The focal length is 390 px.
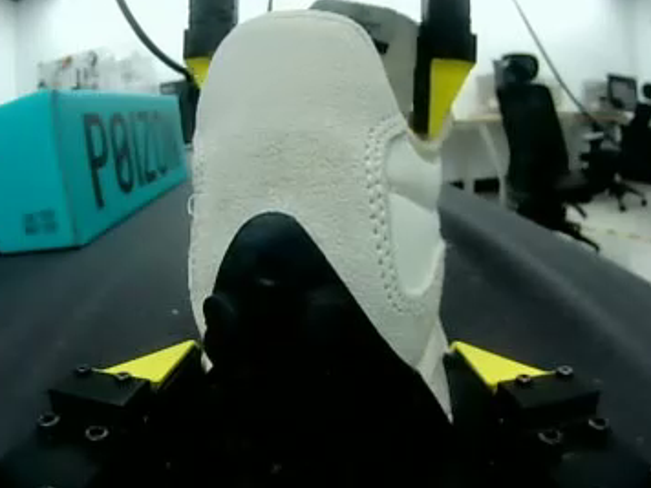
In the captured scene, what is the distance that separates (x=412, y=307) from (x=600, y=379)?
0.090 metres

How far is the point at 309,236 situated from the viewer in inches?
3.24

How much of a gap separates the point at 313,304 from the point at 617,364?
0.127 m

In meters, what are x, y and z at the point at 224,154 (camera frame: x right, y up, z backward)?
(-0.025, 0.021, -0.089)

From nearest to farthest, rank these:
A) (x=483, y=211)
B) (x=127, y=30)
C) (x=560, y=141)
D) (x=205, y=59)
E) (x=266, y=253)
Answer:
(x=266, y=253) < (x=205, y=59) < (x=483, y=211) < (x=560, y=141) < (x=127, y=30)

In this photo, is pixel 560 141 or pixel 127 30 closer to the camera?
pixel 560 141

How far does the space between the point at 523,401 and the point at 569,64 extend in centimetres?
436.3

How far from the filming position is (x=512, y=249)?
23.7cm

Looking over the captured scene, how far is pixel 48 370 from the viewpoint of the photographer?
0.470ft

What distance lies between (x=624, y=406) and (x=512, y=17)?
3.918m

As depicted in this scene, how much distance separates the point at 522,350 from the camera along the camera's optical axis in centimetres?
13.9

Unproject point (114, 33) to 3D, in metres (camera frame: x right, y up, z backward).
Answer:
(-1.867, 1.794, -2.646)

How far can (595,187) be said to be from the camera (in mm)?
1781

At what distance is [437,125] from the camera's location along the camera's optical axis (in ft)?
0.530

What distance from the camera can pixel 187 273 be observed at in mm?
254

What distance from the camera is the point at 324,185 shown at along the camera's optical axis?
83mm

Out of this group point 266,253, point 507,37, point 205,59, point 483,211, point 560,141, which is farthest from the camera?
point 507,37

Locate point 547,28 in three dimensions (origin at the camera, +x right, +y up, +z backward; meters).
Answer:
(2.268, 2.126, -2.986)

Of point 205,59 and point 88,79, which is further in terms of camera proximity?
point 88,79

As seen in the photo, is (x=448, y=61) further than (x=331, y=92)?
Yes

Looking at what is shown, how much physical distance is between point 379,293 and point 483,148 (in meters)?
3.474

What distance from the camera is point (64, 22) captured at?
8.338ft

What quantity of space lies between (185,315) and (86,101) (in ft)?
0.966
